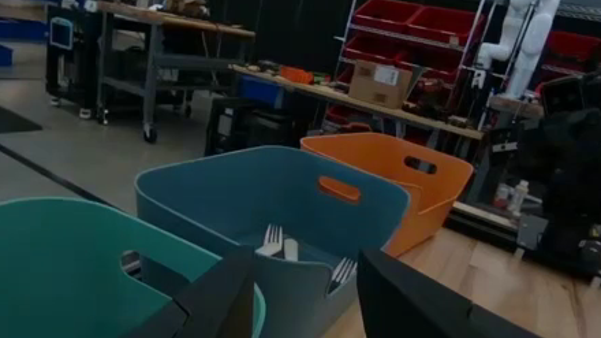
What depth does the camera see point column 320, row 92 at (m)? 3.07
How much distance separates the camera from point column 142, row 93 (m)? 3.76
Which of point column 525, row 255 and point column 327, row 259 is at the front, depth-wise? point column 327, row 259
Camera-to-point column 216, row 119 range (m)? 3.41
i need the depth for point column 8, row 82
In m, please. 4.48
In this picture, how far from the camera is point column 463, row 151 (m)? 3.09
